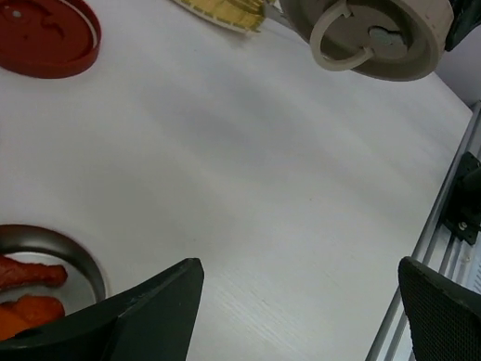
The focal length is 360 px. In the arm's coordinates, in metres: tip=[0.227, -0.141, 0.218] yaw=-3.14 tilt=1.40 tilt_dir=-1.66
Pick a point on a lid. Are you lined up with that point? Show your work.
Lid: pixel (45, 36)
Where the gripper would land, going straight down: (191, 346)
Offset right in the image ≈ -0.190 m
Offset up in the image ≈ 0.274 m
Image right, in the arm's axes = (cos(yaw), sin(yaw)) = (cos(-3.14), sin(-3.14)) = (-1.000, -0.002)
Image up, in the arm's axes = (-sin(yaw), cos(yaw)) = (0.002, -1.000)
Move = offset right × image right + offset up × image up = -0.190 × (-1.000, -0.002) + 0.274 × (0.002, -1.000) = (0.191, -0.274) m
Goal = tip + move = (0.227, -0.141) + (0.191, -0.274) = (0.418, -0.415) m
Length of the move = √(0.191² + (-0.274)²) = 0.334 m
Lined up (within 0.02 m)? 0.334 ≥ 0.02, so no
